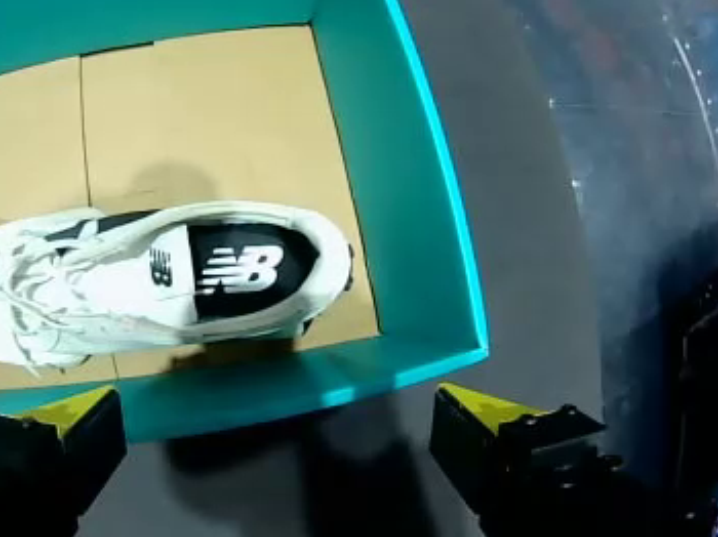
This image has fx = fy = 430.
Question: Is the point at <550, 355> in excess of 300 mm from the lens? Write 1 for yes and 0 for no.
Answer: 1

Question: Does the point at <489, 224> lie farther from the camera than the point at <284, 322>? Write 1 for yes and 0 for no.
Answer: 1

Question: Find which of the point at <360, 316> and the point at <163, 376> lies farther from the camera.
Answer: point at <360, 316>

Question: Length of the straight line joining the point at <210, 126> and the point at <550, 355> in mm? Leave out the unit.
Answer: 399

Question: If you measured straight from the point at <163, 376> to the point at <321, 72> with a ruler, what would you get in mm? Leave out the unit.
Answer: 284

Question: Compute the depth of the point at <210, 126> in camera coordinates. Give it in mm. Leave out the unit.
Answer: 320

